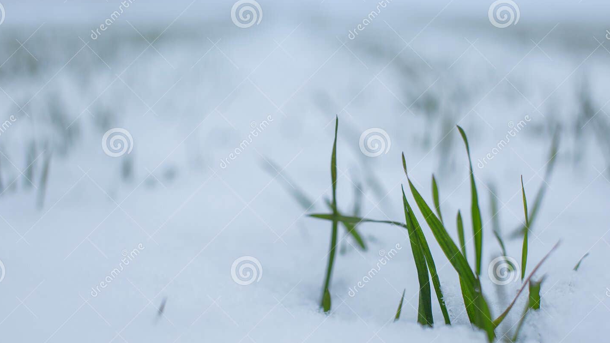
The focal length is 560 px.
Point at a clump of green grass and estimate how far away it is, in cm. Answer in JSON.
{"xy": [458, 264], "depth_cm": 24.6}
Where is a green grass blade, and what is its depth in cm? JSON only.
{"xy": [333, 235], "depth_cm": 27.2}
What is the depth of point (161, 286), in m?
0.28
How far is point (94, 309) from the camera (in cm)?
26.3
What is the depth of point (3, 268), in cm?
29.4
